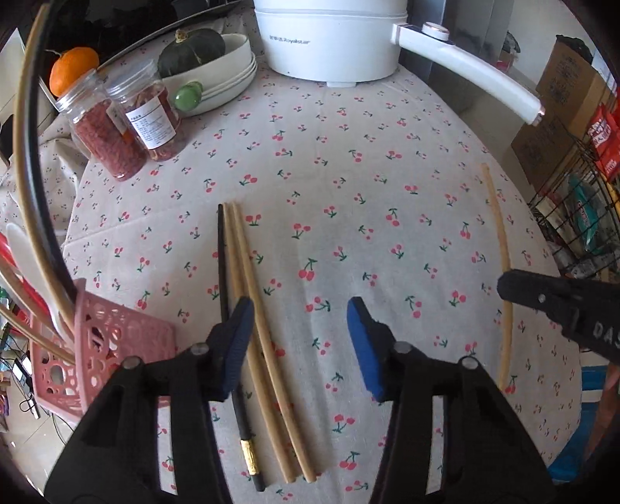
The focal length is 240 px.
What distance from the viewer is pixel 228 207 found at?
0.676 feet

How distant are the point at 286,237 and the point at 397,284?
9.6 centimetres

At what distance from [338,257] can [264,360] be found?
0.096 metres

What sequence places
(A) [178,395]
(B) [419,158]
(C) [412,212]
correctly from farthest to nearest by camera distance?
(B) [419,158] > (C) [412,212] > (A) [178,395]

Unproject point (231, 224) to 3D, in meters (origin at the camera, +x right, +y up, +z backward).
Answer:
(-0.058, 0.017, -0.199)

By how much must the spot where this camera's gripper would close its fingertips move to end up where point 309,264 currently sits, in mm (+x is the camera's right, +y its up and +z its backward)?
(7, 19, -51)

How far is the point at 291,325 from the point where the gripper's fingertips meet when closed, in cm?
4.1

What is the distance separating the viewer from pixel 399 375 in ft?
0.219

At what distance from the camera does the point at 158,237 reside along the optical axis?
0.200 m

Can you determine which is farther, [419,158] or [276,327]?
[419,158]

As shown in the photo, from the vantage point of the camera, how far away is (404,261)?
177mm

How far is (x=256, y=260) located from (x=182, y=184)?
121 millimetres

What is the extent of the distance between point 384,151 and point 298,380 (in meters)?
0.226

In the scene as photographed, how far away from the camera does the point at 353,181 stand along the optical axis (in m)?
0.212

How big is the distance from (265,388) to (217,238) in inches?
4.99

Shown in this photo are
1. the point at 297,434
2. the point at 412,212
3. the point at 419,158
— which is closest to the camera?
the point at 297,434

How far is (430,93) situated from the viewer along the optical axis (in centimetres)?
27.4

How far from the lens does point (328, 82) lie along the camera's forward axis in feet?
0.909

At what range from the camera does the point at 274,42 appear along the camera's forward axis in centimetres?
23.3

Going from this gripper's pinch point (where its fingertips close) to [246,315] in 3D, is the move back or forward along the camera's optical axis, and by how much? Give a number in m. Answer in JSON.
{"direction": "back", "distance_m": 0.025}

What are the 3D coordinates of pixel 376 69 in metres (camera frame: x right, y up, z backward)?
(0.105, 0.239, -0.251)

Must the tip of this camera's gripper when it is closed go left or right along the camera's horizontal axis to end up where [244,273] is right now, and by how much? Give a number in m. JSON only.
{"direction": "left", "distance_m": 0.043}

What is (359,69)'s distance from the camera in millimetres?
248

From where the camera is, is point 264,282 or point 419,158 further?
point 419,158

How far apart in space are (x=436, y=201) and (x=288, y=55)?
10.15 inches

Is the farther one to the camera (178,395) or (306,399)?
(306,399)

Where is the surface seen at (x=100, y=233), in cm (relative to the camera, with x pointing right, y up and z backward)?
(-23.3, 1.1, -20.7)
